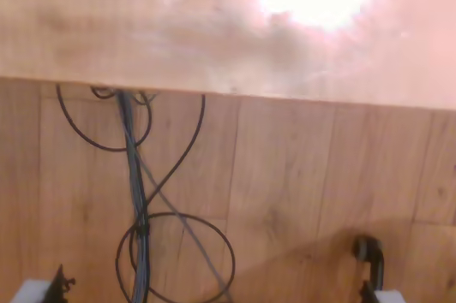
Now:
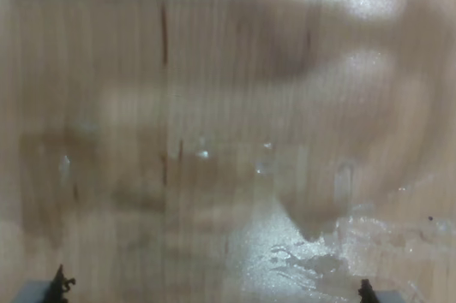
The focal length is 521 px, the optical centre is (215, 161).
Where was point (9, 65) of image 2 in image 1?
out of view
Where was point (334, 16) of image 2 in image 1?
out of view
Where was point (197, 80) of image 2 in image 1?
out of view
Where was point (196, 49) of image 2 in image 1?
out of view
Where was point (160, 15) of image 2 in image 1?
out of view
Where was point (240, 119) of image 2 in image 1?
out of view
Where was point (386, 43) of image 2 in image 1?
out of view
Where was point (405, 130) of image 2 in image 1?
out of view
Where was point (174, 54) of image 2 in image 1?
out of view
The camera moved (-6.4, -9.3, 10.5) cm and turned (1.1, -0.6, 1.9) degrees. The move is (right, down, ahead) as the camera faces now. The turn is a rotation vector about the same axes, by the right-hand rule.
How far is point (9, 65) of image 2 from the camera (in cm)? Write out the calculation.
In image 1: out of view, so can't triangulate
Estimated depth: about 15.3 cm
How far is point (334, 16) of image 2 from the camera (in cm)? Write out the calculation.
In image 1: out of view, so can't triangulate
Estimated depth: about 15.2 cm
